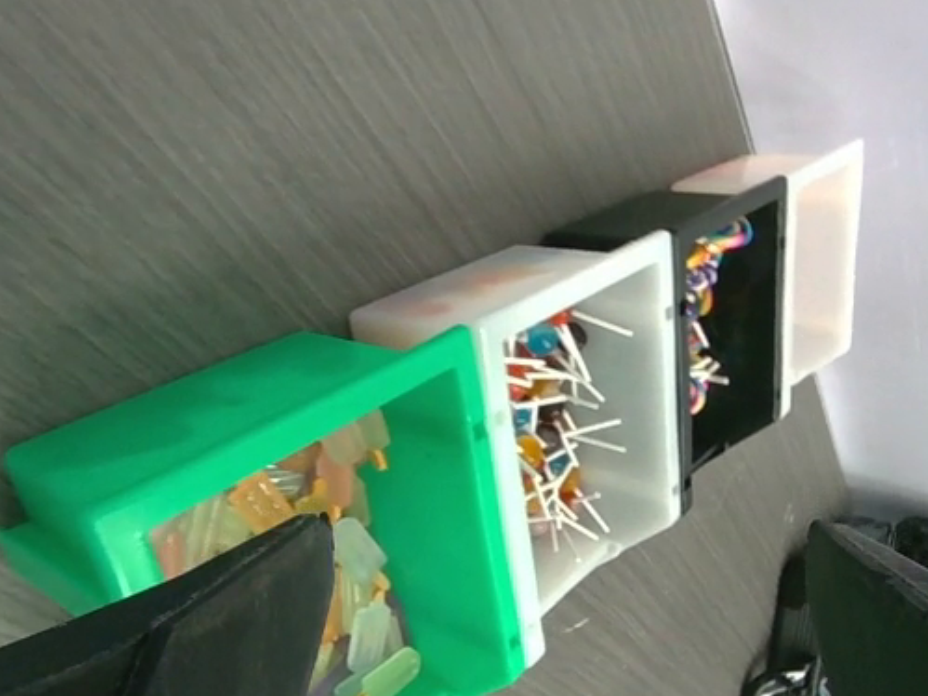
Operator: In this picture, the green plastic bin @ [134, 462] is left of the gripper or right?
Robot: left
Operator: Please estimate how far the green plastic bin lies ahead of the gripper tips along its pointing axis. Measure in metres. Number only.
Robot: 0.036
